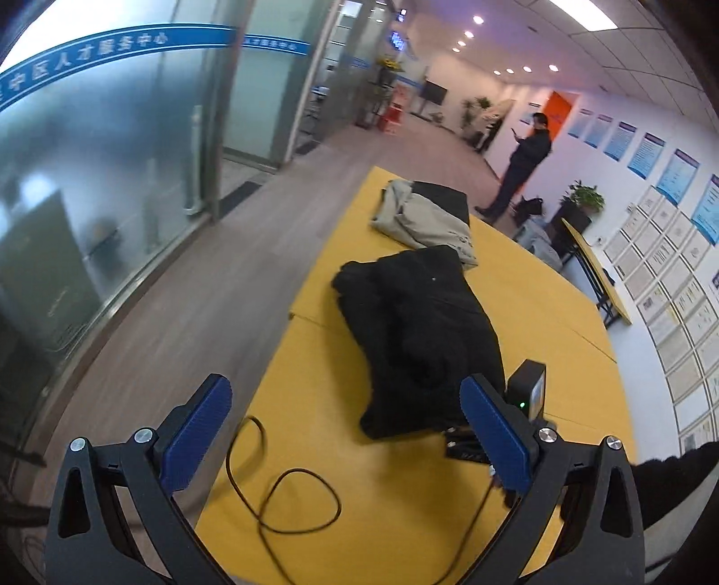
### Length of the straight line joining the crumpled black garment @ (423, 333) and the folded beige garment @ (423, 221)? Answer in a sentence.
That's roughly 349mm.

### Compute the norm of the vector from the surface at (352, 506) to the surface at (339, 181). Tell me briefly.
Approximately 2406mm.

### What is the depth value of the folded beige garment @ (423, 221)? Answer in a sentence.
Its depth is about 613mm.

